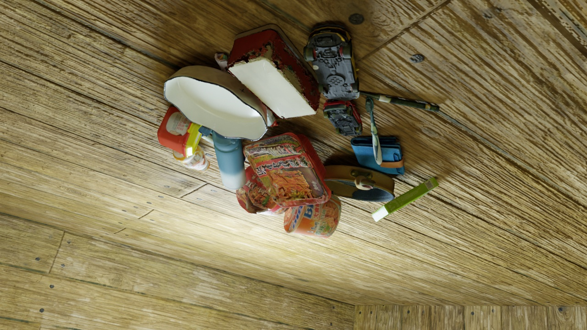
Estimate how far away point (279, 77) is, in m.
0.65
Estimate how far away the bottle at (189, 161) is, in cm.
105.2
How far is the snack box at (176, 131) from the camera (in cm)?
89.9
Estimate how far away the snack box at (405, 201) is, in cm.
101.9
